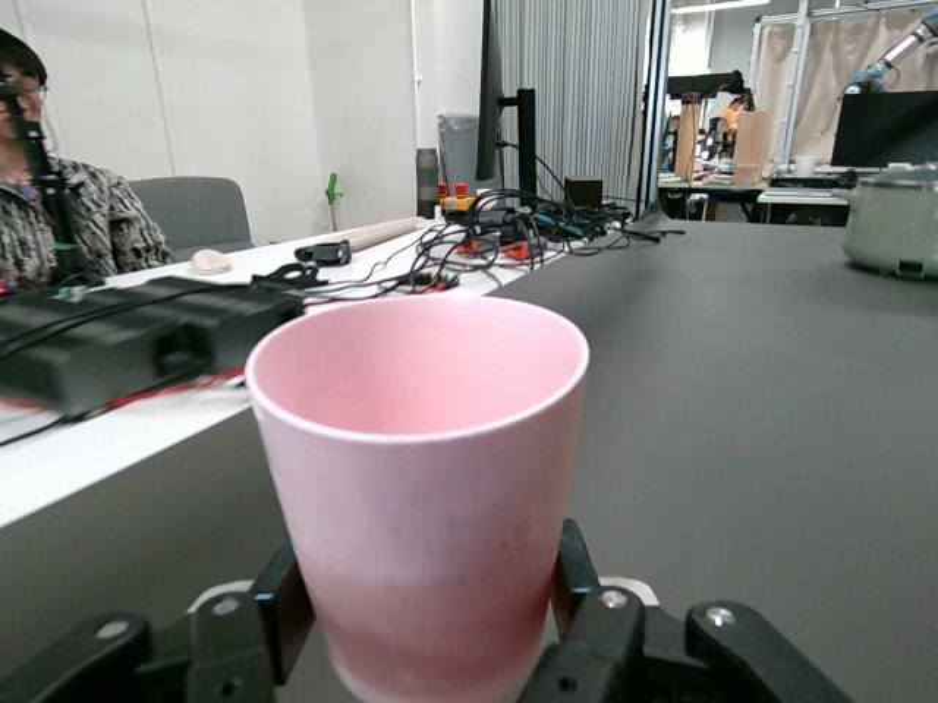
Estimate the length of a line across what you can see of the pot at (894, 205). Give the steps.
Real span ≈ 15.3 cm
Edge pixels: (885, 173), (885, 273)
Span in pixels = 273 - 173 = 100 px
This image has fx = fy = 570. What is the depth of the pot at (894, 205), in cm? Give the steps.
Distance = focal length × real span / span in pixels = 570 × 15.3 / 100 = 87.2 cm
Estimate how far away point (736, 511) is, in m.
0.33
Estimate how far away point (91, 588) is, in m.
0.28
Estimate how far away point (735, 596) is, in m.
0.27
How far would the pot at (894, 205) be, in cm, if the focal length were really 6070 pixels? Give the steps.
Distance = focal length × real span / span in pixels = 6070 × 15.3 / 100 = 928.7 cm
